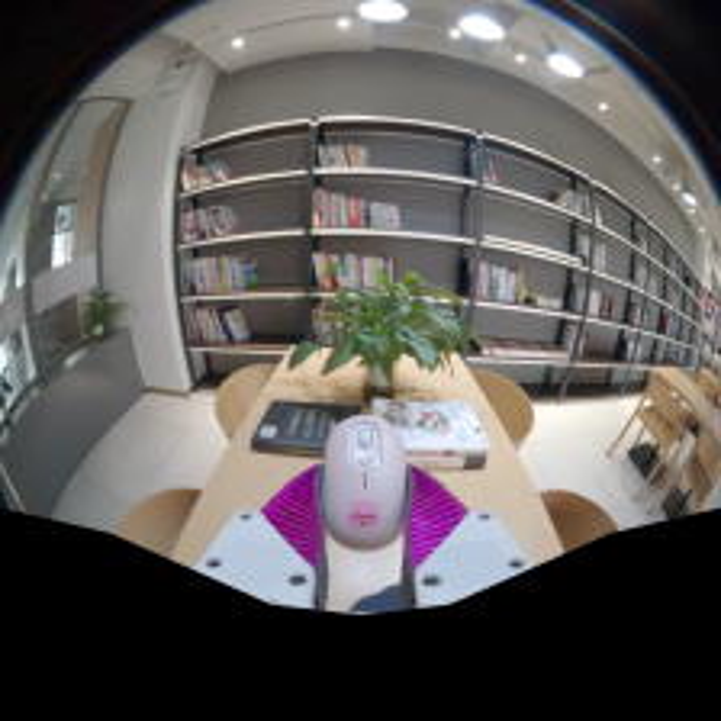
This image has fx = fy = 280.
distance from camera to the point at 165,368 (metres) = 2.09
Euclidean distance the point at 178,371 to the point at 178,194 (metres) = 1.51
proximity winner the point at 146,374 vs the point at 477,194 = point at 477,194
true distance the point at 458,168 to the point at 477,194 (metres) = 0.46
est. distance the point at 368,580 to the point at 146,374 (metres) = 2.76
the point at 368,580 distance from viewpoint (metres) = 0.33
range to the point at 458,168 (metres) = 1.71
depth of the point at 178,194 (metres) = 1.56
